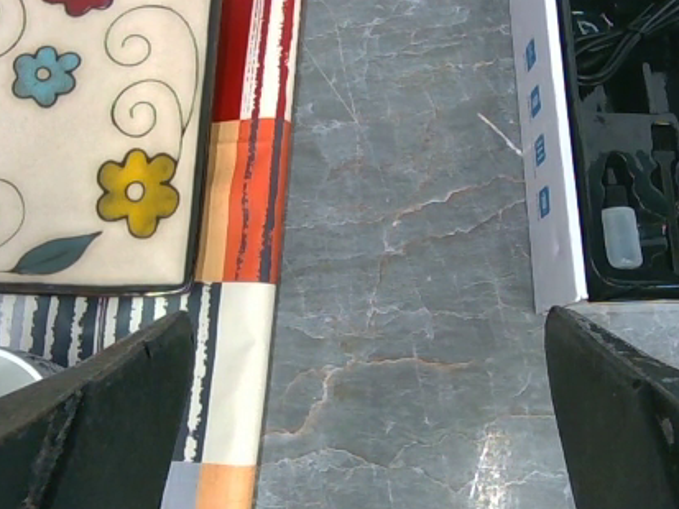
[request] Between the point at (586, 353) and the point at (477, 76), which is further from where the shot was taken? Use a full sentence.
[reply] Out of the point at (477, 76) and the point at (586, 353), the one further from the camera is the point at (477, 76).
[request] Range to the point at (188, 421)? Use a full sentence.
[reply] The scene depth at the point at (188, 421) is 332 millimeters.
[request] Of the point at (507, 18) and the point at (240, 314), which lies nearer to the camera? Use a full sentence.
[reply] Comparing the point at (507, 18) with the point at (240, 314), the nearer to the camera is the point at (240, 314).
